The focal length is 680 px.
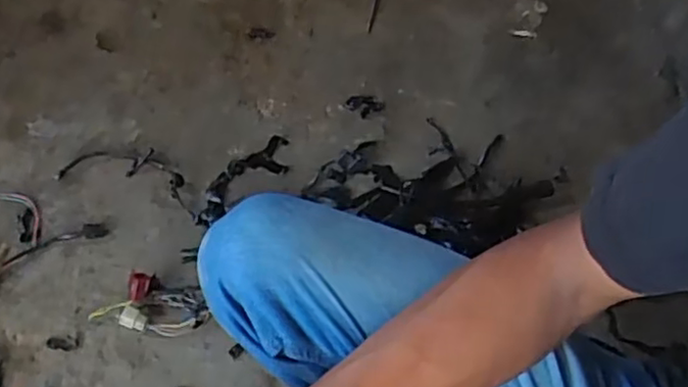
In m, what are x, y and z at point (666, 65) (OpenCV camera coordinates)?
(0.497, -0.197, 1.101)

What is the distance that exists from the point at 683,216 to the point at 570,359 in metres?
0.19

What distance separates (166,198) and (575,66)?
68.0cm

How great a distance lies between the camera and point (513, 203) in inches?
37.10

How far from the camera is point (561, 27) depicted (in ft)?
3.81

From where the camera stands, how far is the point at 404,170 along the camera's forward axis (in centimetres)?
96.9

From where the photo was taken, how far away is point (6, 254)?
2.702 ft

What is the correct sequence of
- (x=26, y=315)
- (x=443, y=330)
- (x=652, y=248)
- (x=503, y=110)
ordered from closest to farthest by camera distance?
(x=652, y=248)
(x=443, y=330)
(x=26, y=315)
(x=503, y=110)

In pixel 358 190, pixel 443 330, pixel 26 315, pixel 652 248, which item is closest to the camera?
pixel 652 248

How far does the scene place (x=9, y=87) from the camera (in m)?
1.01

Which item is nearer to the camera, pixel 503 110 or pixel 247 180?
pixel 247 180

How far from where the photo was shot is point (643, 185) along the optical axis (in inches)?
15.38

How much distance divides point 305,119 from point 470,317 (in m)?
0.62

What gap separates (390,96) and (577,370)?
61.5cm

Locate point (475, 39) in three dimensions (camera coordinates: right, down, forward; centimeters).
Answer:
(21.2, -25.1, 113.5)

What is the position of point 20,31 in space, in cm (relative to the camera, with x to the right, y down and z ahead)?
(-52.9, -26.6, 107.6)

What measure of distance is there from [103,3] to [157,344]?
0.64m

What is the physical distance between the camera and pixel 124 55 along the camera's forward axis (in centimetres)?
106.9

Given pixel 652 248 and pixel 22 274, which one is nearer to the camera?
pixel 652 248

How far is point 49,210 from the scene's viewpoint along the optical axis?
2.939 feet

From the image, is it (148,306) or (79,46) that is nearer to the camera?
(148,306)

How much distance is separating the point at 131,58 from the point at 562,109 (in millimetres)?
679

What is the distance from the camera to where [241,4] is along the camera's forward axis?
1.16m
